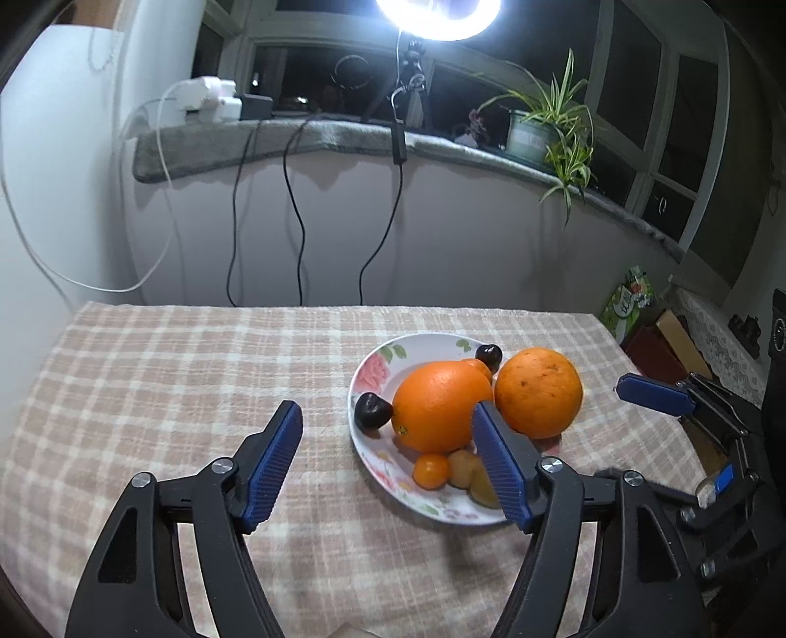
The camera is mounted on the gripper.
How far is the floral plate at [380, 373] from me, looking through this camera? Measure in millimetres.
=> The floral plate at [380, 373] sits about 244 mm away.
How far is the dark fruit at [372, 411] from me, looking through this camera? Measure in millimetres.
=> The dark fruit at [372, 411] sits about 188 mm away.
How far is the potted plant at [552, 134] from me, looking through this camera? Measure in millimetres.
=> The potted plant at [552, 134] sits about 435 mm away.
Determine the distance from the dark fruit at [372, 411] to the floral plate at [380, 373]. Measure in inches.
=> It's about 2.3 in.
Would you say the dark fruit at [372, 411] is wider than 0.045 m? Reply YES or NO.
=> NO
